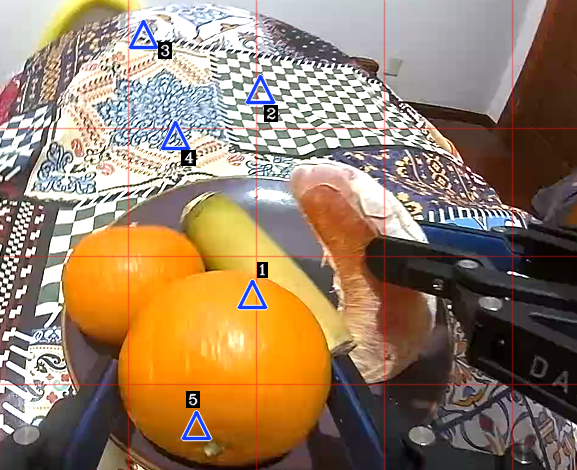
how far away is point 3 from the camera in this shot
14.8 in
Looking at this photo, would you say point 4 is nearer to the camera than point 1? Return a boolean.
false
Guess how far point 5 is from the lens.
3.2 in
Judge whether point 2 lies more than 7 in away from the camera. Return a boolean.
true
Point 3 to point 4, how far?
7.5 in
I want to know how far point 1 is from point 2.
14.0 in
